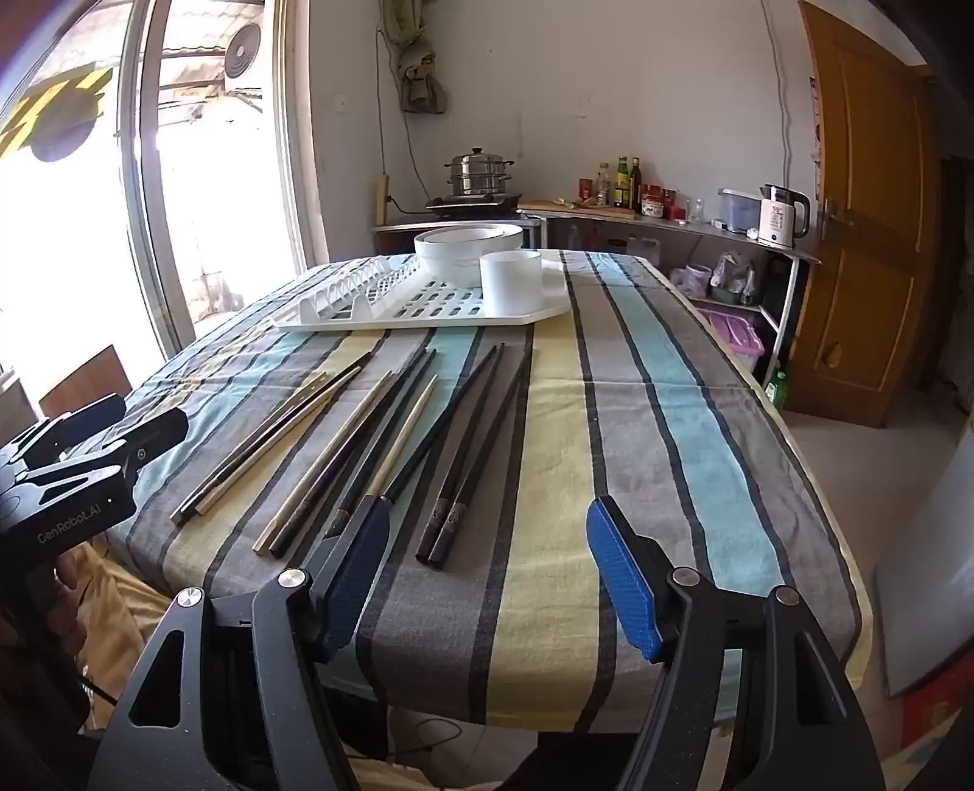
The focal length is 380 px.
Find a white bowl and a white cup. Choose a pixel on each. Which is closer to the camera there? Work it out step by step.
White bowl: at (451, 254), depth ≈ 44.6 cm
White cup: at (509, 275), depth ≈ 36.9 cm
Compare the depths: 36.9 < 44.6
Answer: white cup
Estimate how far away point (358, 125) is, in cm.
117.0
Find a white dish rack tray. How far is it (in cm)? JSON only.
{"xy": [319, 311], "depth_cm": 44.0}
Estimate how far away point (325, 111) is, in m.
0.999
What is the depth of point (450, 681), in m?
0.125
